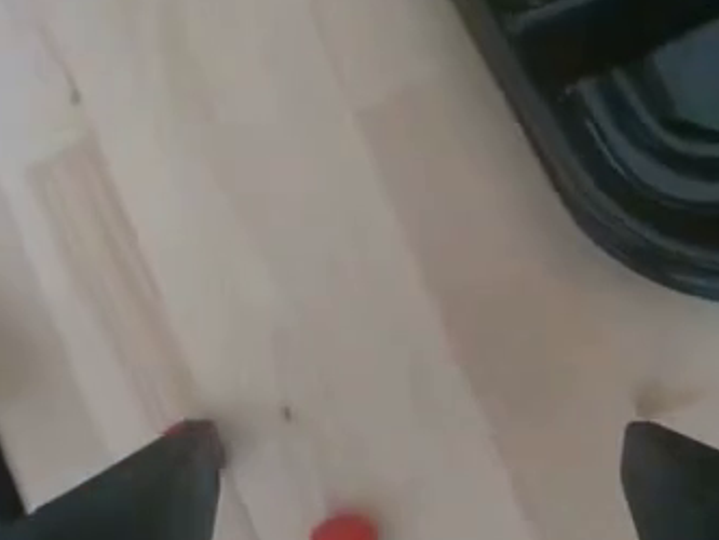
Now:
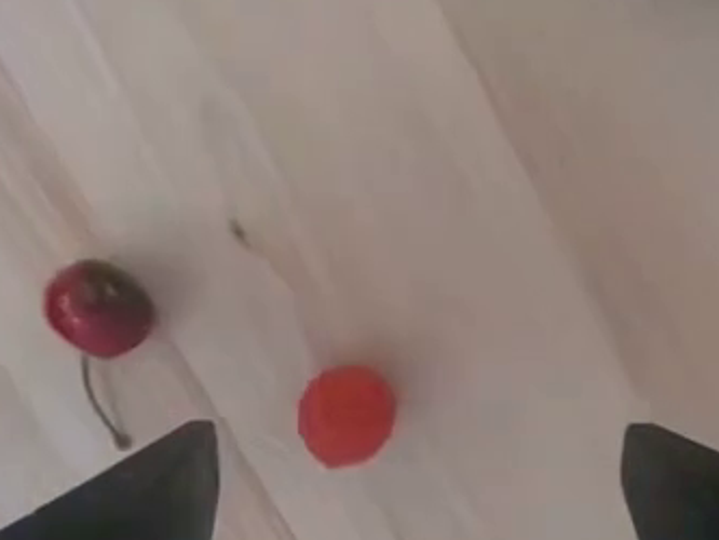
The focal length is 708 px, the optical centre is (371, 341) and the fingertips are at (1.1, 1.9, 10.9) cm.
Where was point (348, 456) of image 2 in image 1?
out of view
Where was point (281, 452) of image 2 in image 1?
out of view
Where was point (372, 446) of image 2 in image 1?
out of view
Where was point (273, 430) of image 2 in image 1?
out of view
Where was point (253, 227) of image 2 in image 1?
[297, 413]
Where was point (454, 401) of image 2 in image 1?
out of view
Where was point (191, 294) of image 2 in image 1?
[251, 448]
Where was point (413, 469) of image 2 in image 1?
out of view
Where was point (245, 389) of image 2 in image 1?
[276, 519]
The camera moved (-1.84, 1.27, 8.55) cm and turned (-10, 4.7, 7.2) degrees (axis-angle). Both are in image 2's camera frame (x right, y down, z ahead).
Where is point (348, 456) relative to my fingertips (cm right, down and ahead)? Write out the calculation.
Same point in image 1: out of view, so can't triangulate
Depth by eye ~ 16.2 cm
Right of the camera = (x - centre x) * depth / focal length = (348 - 371) * 16.2 / 708 = -0.5 cm
Down from the camera = (y - centre y) * depth / focal length = (456 - 341) * 16.2 / 708 = 2.6 cm
From the fingertips = (right, down, depth) - fingertips = (-0.5, 2.6, 16.2) - (1.1, 1.9, 10.9) = (-1.6, 0.7, 5.3) cm
Would closing now pinch that exact spot? no
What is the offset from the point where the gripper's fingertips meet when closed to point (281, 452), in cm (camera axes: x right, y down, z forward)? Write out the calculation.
Same point in image 1: out of view, so can't triangulate
Depth by eye ~ 18.2 cm
Right of the camera = (x - centre x) * depth / focal length = (281 - 371) * 18.2 / 708 = -2.3 cm
Down from the camera = (y - centre y) * depth / focal length = (452 - 341) * 18.2 / 708 = 2.9 cm
From the fingertips = (right, down, depth) - fingertips = (-2.3, 2.9, 18.2) - (1.1, 1.9, 10.9) = (-3.4, 1.0, 7.3) cm
Would closing now pinch that exact spot? no
